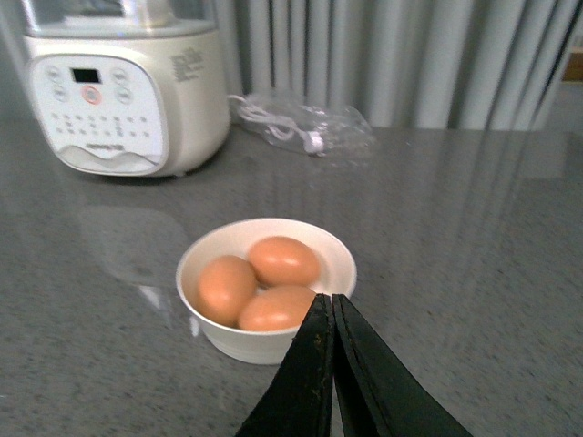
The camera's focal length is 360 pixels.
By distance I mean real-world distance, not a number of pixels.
Tell me how far it is between the point at (87, 119) and the point at (425, 92).
539 millimeters

Find the distance between the point at (351, 313) and the camera.
89 millimeters

Compare the point at (204, 306) with the point at (485, 248): which one is closer to the camera?
The point at (204, 306)

is the point at (311, 109) nearer to camera compared to the point at (87, 119)
No

i need the depth for the point at (425, 92)
644 millimeters

